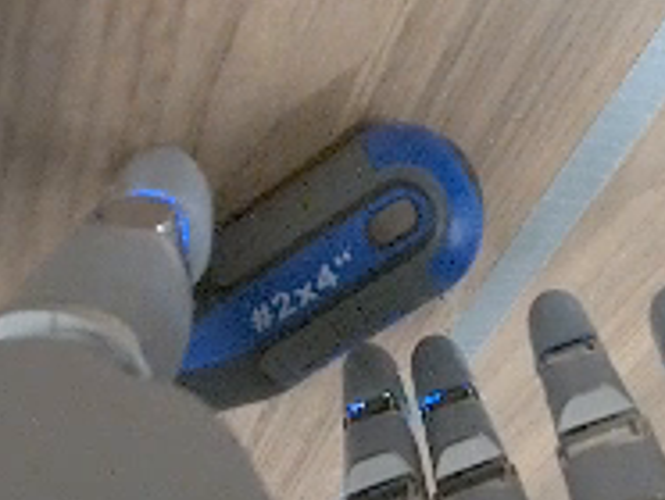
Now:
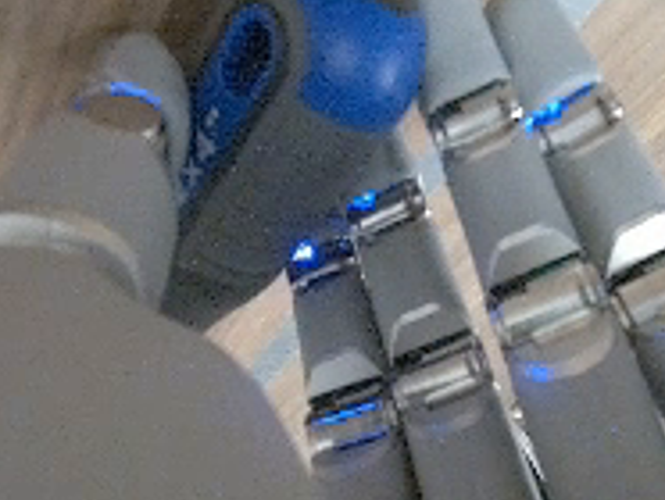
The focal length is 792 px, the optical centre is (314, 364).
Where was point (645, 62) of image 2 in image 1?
out of view
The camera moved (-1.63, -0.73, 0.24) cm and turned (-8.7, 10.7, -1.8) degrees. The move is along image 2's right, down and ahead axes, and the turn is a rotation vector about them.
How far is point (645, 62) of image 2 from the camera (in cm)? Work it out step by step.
Match in image 1: out of view, so can't triangulate
Depth ≈ 22.7 cm
